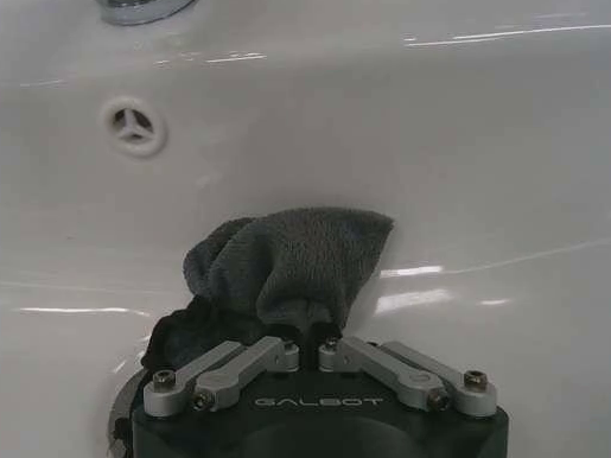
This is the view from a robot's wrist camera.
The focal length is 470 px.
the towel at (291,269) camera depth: 18.0 cm
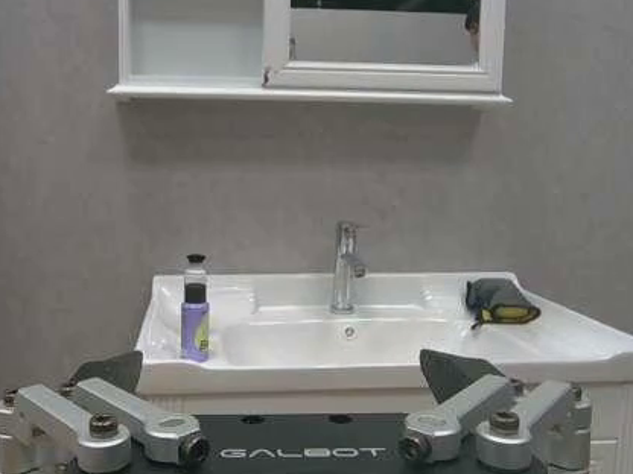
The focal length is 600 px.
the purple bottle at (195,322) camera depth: 92.1 cm
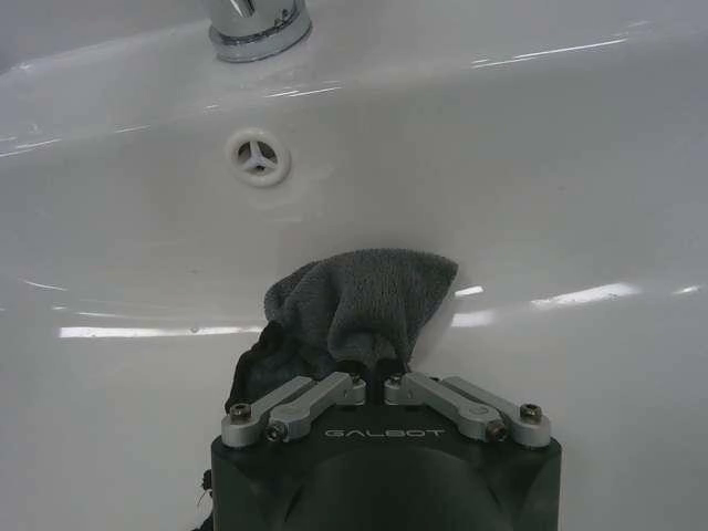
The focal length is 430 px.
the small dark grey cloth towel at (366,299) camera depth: 18.2 cm
